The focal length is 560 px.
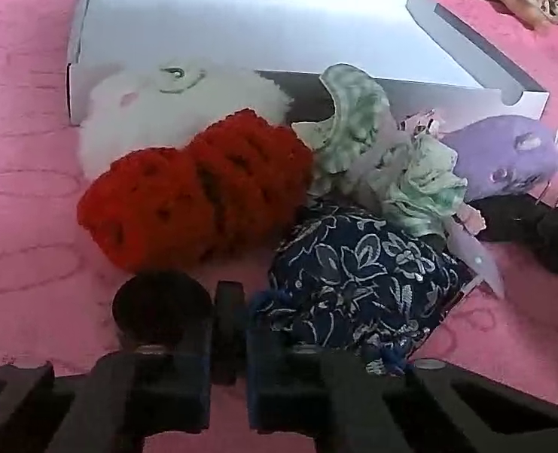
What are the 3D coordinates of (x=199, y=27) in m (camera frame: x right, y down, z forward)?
(-0.058, -0.149, 0.398)

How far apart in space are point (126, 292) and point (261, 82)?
0.122 meters

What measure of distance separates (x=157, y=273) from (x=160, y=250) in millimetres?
11

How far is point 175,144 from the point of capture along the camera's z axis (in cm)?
21.5

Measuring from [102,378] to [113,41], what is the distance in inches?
12.49

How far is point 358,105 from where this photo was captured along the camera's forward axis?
0.229m

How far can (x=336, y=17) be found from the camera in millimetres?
463

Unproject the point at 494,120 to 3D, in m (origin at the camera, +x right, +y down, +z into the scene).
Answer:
(0.102, -0.048, 0.246)

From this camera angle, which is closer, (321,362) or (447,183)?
(321,362)

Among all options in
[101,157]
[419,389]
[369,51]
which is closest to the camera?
[419,389]

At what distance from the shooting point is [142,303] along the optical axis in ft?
0.599

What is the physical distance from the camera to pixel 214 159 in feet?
0.646

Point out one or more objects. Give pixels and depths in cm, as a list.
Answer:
- navy floral pouch [355, 278]: 18.6 cm

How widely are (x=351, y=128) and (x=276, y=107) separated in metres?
0.039

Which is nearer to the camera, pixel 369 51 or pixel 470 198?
pixel 470 198

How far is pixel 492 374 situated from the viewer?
0.664ft

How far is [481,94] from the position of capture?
32.1cm

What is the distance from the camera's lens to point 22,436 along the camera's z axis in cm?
7.3
